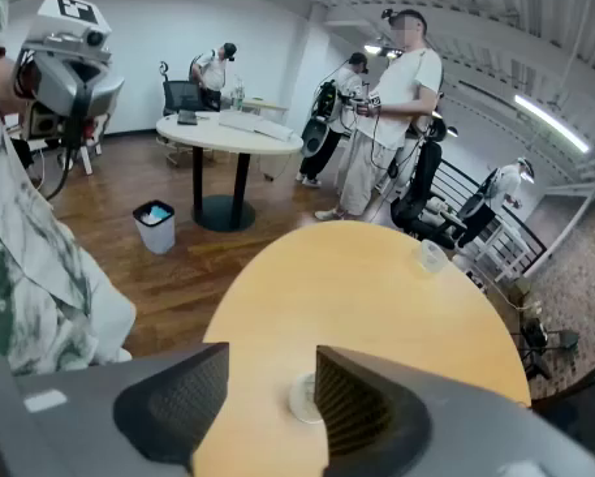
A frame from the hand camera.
> The spot at pixel x=93, y=243 or the cup at x=302, y=399: which one is farther away from the camera?
the spot at pixel x=93, y=243
> I'd like the distance from the camera to the spot at pixel x=159, y=87. Use millimeters.
2347 millimeters
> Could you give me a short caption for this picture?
People working with handheld devices in a busy room
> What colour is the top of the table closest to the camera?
It is a light yellowish wood colour.
> depth from camera for the spot at pixel x=248, y=119
Use millimeters.
1140 millimeters
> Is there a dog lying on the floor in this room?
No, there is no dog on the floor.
